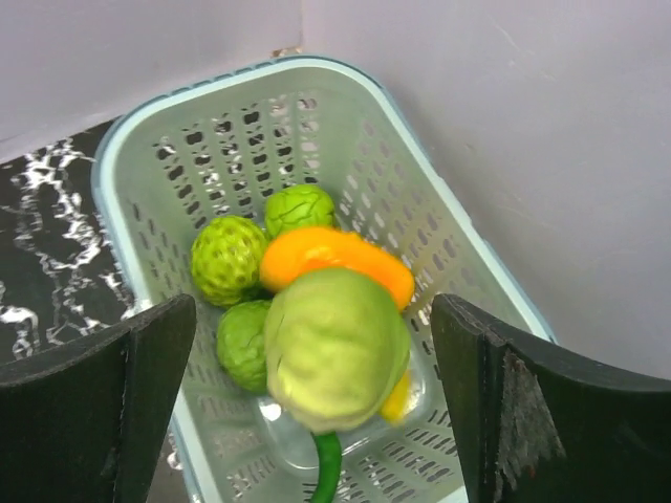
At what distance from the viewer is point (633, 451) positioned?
5.7cm

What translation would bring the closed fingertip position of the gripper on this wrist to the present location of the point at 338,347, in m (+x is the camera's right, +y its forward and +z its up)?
(0.009, 0.094, -0.038)

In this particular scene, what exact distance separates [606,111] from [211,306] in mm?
303

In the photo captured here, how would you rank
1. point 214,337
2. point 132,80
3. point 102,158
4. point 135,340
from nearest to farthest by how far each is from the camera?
point 135,340 < point 102,158 < point 214,337 < point 132,80

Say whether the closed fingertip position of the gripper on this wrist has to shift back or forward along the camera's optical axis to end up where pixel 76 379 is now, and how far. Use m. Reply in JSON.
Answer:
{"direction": "back", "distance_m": 0.073}

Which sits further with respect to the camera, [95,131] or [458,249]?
[95,131]

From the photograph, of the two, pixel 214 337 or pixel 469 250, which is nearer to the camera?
pixel 469 250

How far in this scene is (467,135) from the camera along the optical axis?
1.015 feet

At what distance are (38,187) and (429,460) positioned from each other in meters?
0.457

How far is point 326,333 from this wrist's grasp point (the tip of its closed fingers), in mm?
103

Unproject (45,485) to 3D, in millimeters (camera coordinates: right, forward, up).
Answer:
(-50, 70, -40)

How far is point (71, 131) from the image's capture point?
457mm

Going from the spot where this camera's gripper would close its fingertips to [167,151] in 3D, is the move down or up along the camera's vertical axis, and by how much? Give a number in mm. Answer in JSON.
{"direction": "up", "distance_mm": 86}

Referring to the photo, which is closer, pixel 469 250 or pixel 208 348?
pixel 469 250

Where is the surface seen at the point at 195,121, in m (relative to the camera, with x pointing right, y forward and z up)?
(-0.095, 0.276, 0.091)

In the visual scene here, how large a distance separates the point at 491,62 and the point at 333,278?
17.5 cm

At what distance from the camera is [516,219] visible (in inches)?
11.90

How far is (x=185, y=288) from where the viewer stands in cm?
30.2

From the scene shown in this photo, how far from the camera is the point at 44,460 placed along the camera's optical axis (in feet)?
0.224

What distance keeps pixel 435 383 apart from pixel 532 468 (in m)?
0.284

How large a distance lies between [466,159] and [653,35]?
0.144 metres

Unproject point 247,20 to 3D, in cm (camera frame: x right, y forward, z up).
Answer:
(-10.3, 47.5, 27.3)

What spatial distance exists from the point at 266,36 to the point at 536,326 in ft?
1.510

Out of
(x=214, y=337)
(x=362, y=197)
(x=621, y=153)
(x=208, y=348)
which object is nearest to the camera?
(x=621, y=153)

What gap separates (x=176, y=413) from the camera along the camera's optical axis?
0.644ft

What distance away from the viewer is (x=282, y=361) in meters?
0.252

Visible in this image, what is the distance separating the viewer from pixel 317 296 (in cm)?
26.1
